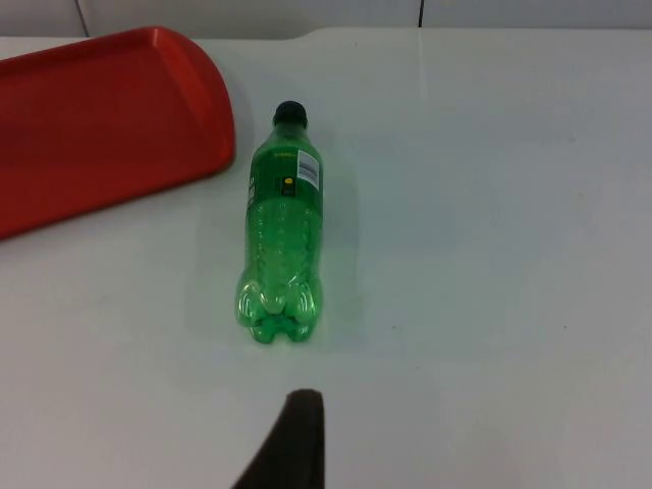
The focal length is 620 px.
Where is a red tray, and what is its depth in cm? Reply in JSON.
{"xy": [116, 117], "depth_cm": 62.2}
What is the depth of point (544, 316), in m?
0.470
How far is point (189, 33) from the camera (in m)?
0.749
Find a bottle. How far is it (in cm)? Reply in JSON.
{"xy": [279, 287], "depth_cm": 42.6}
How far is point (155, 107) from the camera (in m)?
0.631
